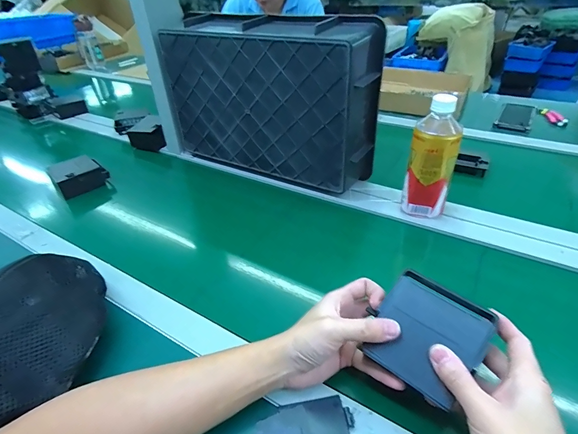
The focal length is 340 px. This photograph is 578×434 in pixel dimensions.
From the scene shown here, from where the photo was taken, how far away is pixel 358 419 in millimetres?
319

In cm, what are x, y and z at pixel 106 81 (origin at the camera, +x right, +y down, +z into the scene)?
(-79.6, -58.9, 148.5)

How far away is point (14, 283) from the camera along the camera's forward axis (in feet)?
1.143

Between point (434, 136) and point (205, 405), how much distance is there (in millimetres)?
430

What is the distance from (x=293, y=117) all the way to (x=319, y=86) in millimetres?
73

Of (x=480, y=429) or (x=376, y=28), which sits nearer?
(x=480, y=429)

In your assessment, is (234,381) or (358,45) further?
(358,45)

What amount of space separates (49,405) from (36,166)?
50.06 inches

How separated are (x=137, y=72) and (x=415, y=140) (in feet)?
5.105

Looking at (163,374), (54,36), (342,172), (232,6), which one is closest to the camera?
(163,374)

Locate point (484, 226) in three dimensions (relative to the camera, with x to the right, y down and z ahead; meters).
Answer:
(0.299, 0.014, 0.529)

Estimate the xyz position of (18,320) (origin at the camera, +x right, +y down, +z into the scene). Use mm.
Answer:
(-264, 101, 334)

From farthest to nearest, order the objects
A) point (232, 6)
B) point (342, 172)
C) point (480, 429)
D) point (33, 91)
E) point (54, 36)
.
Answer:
point (54, 36) > point (232, 6) > point (33, 91) > point (342, 172) > point (480, 429)

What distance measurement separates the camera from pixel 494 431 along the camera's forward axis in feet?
0.792

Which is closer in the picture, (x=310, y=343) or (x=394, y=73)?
(x=310, y=343)

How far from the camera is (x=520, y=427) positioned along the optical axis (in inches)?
9.26

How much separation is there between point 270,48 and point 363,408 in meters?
0.486

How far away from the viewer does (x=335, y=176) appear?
22.80 inches

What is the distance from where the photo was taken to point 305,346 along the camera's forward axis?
305 mm

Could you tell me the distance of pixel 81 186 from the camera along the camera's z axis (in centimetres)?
67.2

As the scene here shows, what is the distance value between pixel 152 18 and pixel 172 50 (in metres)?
0.082

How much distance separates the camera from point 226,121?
640mm

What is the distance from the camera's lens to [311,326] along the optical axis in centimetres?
31.5
